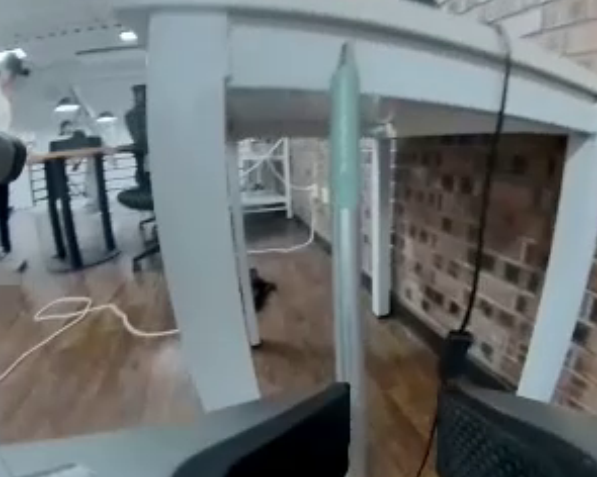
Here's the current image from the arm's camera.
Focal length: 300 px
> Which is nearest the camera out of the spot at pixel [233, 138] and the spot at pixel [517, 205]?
spot at pixel [517, 205]
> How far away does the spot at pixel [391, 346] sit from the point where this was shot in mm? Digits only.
964
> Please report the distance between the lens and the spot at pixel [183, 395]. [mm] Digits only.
859
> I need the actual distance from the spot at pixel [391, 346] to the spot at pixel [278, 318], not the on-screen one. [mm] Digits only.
476
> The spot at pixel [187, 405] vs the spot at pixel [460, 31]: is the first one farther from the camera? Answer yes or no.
yes
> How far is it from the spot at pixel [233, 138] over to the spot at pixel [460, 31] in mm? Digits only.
762
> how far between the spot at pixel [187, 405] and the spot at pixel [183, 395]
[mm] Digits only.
47
